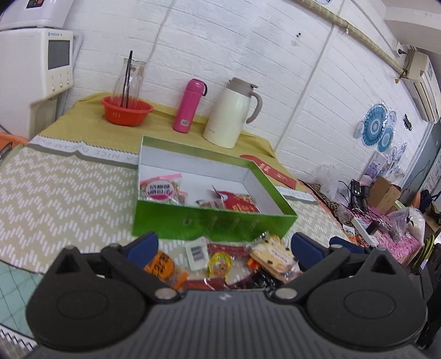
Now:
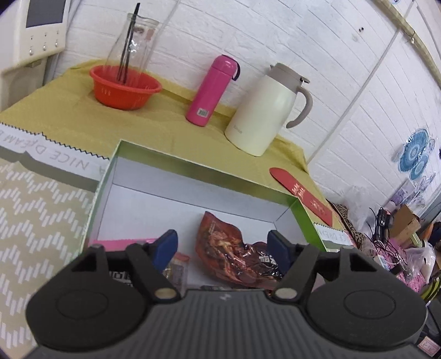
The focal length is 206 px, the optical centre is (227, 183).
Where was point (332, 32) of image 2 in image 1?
[274, 44]
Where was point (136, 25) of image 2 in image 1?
[131, 66]
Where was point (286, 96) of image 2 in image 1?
[243, 100]
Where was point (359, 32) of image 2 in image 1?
[297, 38]
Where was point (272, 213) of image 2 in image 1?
[238, 174]
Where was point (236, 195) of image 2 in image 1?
[211, 162]
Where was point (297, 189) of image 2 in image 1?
[262, 167]
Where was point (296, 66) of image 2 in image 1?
[249, 76]
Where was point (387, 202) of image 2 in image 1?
[362, 176]
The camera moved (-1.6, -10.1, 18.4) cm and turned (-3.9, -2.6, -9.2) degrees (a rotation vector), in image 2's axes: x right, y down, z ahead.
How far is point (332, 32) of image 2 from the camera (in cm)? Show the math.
Match in image 1: (274, 44)
Lens distortion: too large to triangulate
Estimated depth ~ 45.3 cm
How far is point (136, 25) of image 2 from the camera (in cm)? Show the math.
Match in image 1: (131, 66)
Lens distortion: too large to triangulate
Estimated depth ~ 29.6 cm
